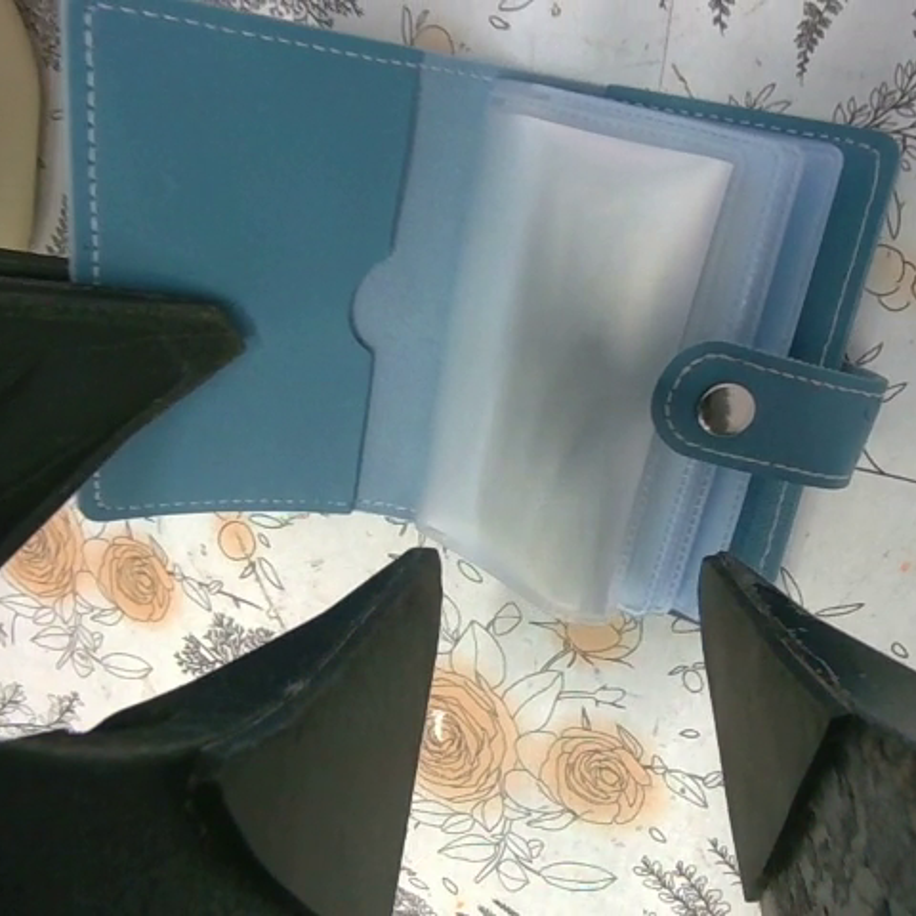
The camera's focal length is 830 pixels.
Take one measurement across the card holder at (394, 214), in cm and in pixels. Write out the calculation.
True size ~ 14.1 cm
Edge pixels: (74, 253), (876, 404)
Size in pixels = sqrt((876 - 74)**2 + (404 - 253)**2) = 816 px
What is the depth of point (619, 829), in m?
0.20
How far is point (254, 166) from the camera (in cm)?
14.9
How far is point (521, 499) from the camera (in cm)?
17.2
